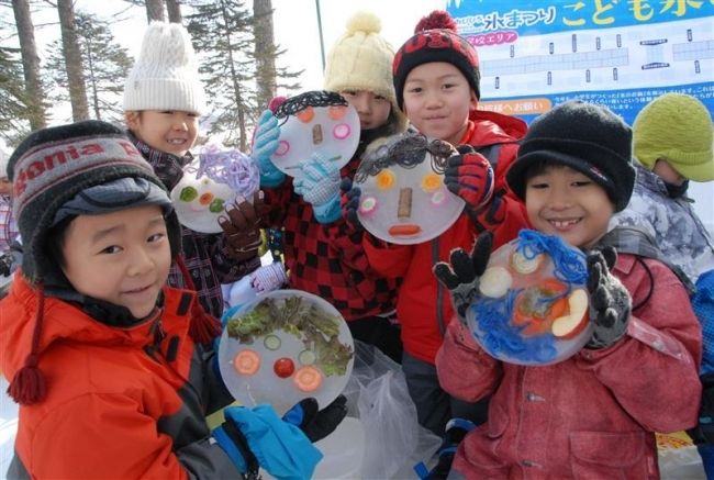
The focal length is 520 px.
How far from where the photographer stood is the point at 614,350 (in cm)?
102

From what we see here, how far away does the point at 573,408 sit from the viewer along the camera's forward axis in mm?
1149

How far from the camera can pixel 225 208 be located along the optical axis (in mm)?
1551

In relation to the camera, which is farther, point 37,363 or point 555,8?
point 555,8

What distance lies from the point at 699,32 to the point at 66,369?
13.5 ft

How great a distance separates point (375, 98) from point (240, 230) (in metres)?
0.65

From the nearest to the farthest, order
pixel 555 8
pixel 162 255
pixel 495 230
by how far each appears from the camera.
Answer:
1. pixel 162 255
2. pixel 495 230
3. pixel 555 8

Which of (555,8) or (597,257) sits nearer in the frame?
(597,257)

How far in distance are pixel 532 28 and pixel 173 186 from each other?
321 centimetres

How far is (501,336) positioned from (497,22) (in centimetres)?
340

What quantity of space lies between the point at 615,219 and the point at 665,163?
75 centimetres

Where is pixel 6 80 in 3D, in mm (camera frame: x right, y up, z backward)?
(-5136, 2331, -7613)

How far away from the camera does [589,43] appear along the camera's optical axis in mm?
3738

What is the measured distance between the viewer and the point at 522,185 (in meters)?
1.32

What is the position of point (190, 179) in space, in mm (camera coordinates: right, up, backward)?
(-510, 185, -1594)

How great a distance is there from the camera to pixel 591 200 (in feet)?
3.91

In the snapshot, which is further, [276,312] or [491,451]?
[276,312]

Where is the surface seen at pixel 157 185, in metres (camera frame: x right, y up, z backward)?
(-0.44, 0.12, -1.16)

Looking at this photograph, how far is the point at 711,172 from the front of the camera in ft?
6.87

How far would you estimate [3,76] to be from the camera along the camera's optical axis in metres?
7.64

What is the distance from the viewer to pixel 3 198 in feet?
14.0

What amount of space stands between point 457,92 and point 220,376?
107 cm

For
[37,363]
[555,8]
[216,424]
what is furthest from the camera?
[555,8]
